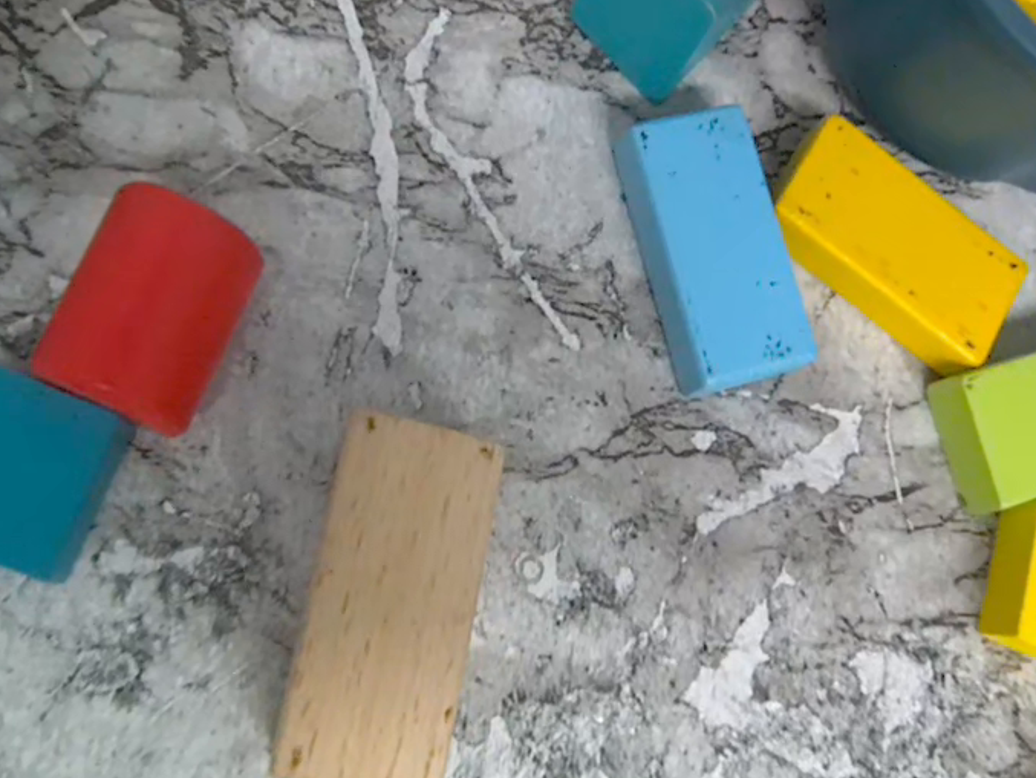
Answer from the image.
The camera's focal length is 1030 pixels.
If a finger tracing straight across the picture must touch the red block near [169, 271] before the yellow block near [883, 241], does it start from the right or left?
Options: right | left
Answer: left
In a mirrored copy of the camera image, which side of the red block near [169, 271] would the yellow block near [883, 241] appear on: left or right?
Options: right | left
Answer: left
